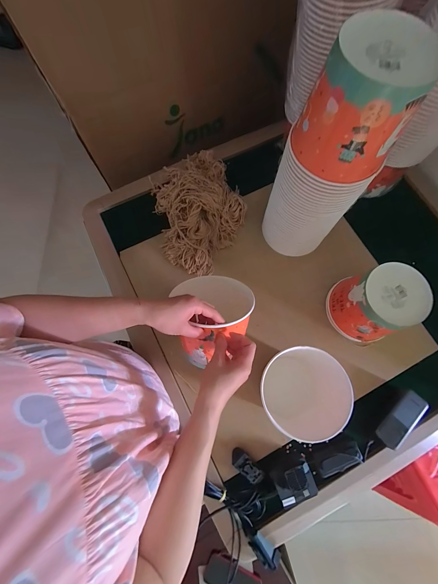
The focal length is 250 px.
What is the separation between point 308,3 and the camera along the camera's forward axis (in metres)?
0.43

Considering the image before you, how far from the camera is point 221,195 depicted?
621 millimetres

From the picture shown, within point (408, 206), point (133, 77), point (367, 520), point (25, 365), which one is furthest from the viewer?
point (367, 520)

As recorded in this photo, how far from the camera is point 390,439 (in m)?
0.50

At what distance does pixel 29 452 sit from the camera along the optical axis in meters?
0.20

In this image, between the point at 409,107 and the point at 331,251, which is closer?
the point at 409,107

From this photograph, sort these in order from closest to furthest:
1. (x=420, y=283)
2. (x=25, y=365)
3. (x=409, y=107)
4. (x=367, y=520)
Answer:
(x=25, y=365), (x=409, y=107), (x=420, y=283), (x=367, y=520)

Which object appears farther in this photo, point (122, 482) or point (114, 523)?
point (122, 482)

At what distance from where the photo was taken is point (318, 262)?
0.63 meters

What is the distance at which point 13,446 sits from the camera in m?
0.20

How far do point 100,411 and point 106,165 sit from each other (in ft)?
2.57

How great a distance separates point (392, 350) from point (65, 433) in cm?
65.9

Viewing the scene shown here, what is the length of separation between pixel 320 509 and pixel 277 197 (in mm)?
663

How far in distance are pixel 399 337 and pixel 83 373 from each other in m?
0.66

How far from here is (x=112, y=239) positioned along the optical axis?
75.0 cm

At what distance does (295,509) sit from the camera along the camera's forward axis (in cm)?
49.2

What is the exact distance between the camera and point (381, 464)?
514 millimetres

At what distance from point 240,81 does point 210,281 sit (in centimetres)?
63.9

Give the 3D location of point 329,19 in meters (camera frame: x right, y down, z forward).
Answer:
(0.182, -0.447, 0.417)

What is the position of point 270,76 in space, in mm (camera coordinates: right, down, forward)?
(150, -627, 739)

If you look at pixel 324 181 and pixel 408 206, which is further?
pixel 408 206

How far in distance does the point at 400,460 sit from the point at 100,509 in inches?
24.41

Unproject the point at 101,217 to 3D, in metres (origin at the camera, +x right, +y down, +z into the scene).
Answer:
(-0.331, -0.210, 0.709)
